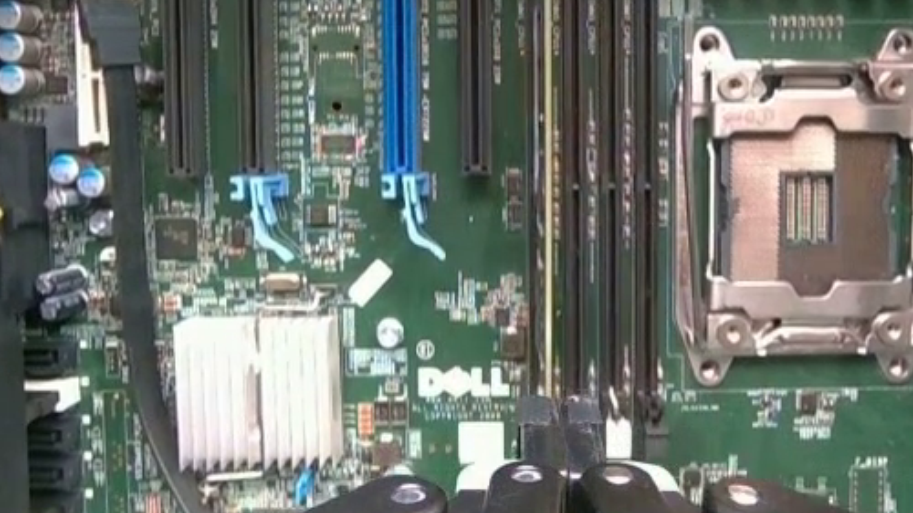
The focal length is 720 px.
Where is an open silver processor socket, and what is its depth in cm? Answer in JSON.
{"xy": [808, 207], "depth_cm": 20.6}
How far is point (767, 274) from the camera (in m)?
0.21
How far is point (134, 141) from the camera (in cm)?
19.5
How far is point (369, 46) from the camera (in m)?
0.21
